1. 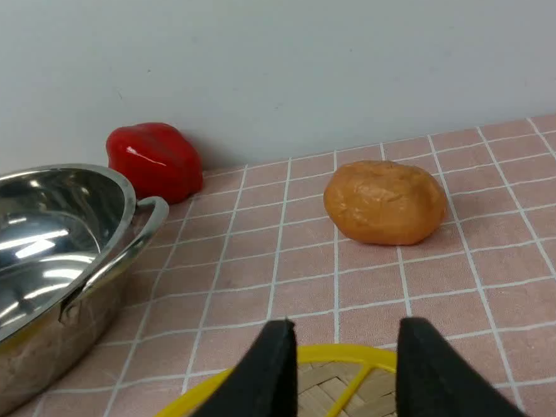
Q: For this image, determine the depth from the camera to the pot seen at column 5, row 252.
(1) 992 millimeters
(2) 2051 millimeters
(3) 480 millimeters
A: (3) 480 millimeters
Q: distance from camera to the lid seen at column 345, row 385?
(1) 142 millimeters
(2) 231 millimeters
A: (2) 231 millimeters
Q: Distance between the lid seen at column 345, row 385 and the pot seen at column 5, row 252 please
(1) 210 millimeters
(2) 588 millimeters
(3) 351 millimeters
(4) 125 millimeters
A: (3) 351 millimeters
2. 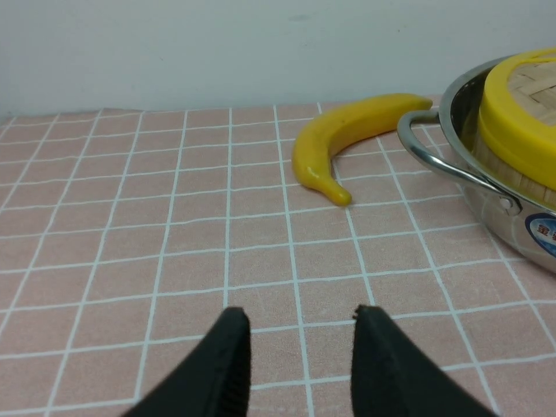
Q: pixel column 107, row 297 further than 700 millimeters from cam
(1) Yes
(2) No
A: (2) No
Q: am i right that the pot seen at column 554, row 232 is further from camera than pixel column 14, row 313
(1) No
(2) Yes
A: (1) No
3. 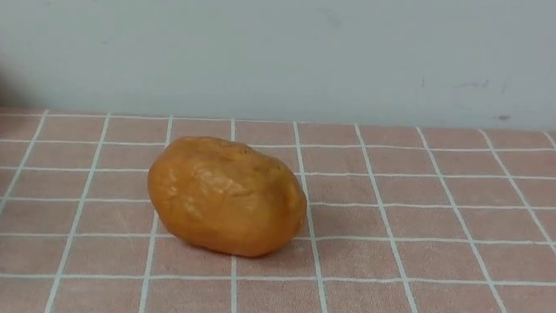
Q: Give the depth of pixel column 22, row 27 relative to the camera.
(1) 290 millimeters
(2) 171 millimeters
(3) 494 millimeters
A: (3) 494 millimeters
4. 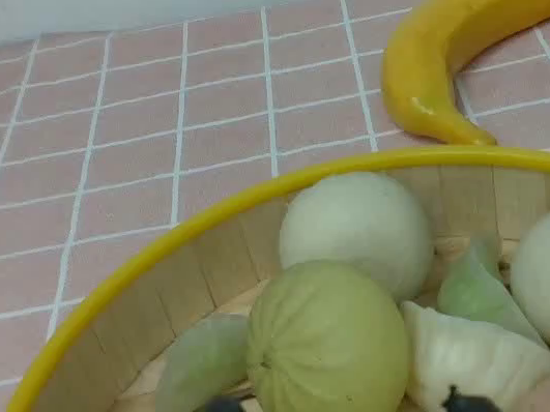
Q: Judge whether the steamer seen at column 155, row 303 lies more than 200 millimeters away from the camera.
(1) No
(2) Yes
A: (2) Yes
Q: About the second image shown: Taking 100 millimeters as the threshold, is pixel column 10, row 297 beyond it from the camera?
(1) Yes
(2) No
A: (1) Yes
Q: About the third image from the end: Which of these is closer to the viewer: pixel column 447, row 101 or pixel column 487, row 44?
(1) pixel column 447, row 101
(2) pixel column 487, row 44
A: (1) pixel column 447, row 101
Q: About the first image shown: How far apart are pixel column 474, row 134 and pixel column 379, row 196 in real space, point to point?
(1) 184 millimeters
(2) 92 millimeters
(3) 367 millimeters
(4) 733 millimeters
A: (1) 184 millimeters
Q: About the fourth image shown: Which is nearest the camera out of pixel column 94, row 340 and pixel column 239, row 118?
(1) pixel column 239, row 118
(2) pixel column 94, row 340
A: (2) pixel column 94, row 340
